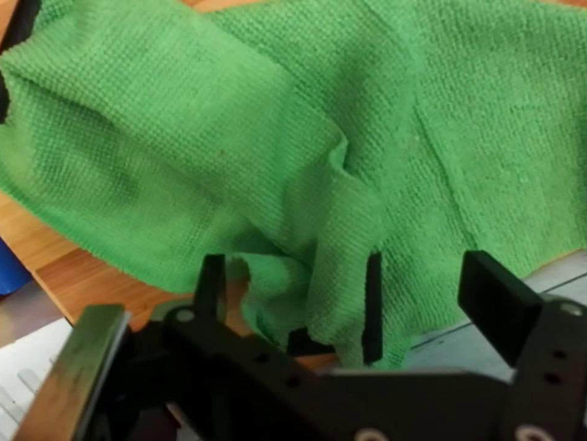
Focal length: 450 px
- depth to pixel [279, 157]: 16.4 cm
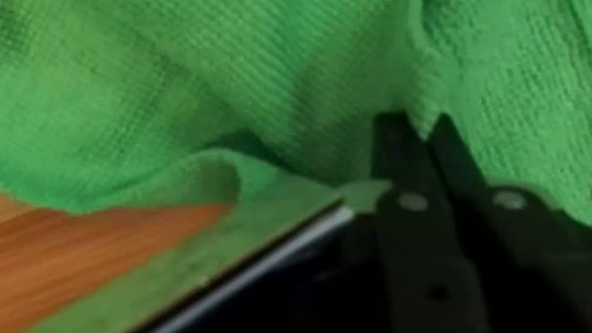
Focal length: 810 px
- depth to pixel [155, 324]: 9.4 cm
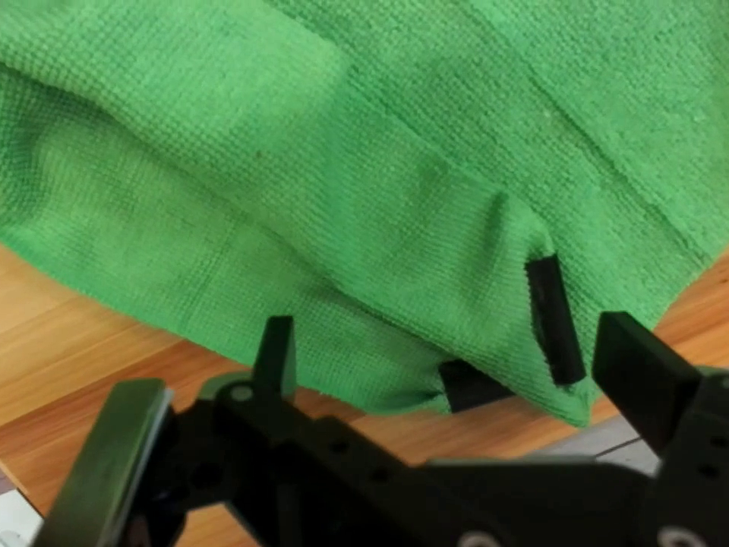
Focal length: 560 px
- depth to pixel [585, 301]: 18.5 cm
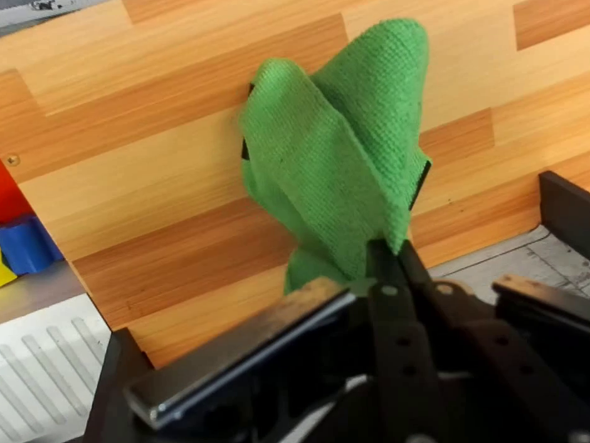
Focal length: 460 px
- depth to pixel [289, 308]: 11.3 cm
